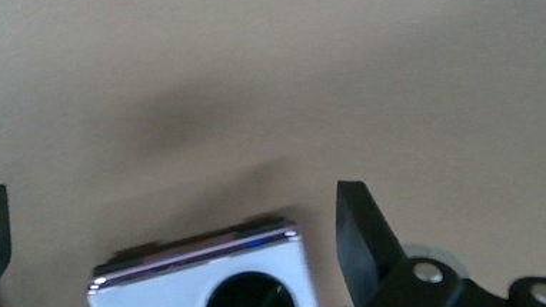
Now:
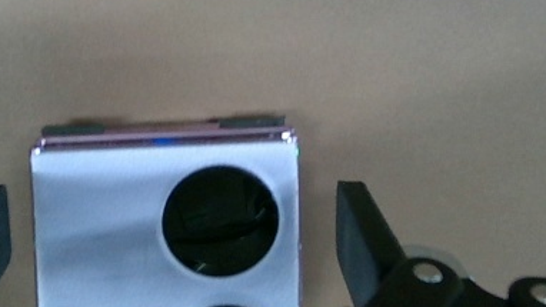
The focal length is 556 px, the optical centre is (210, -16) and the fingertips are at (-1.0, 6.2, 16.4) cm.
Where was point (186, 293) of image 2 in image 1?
out of view
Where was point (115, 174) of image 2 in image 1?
[157, 299]
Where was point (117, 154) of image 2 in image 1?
[157, 281]
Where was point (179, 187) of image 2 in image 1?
[211, 298]
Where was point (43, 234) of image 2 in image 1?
out of view
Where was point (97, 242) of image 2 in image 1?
out of view
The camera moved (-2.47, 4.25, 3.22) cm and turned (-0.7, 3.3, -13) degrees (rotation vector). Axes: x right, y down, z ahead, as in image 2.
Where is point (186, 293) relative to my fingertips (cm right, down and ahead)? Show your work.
Same point in image 1: out of view, so can't triangulate
Depth by eye ≈ 15.2 cm
Right of the camera = (x - centre x) × depth / focal length = (186 - 210) × 15.2 / 556 = -0.7 cm
Down from the camera = (y - centre y) × depth / focal length = (293 - (-16)) × 15.2 / 556 = 8.4 cm
From the fingertips = (right, down, depth) - fingertips = (-0.7, 8.4, 15.2) - (-1.0, 6.2, 16.4) = (0.3, 2.2, -1.2) cm
If I closed now, would that point be between the fingertips? no
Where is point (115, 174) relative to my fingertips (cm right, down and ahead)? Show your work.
Same point in image 1: (157, 299)
Lens distortion: small
Corrected for the turn = (157, 299) rotated by (0.7, -3.3, 13) degrees = (56, 270)
Parallax in y = 270 - 174 = 96 px
Pixels from centre = 270 - (-16) = 286 px
Depth = (focal length × move down - pixels from centre × move ahead) / parallax = (556 × 4.25 - 286 × 3.22) / 96 = (2363 - 920.92) / 96 = 1442.08 / 96 = 15.0 cm
Right of the camera = (x - centre x) × depth / focal length = (115 - 210) × 15.0 / 556 = -2.6 cm
Down from the camera = (y - centre y) × depth / focal length = (174 - (-16)) × 15.0 / 556 = 5.1 cm
From the fingertips = (right, down, depth) - fingertips = (-2.6, 5.1, 15.0) - (-1.0, 6.2, 16.4) = (-1.6, -1.1, -1.4) cm
If I closed now, would that point be between the fingertips? maybe
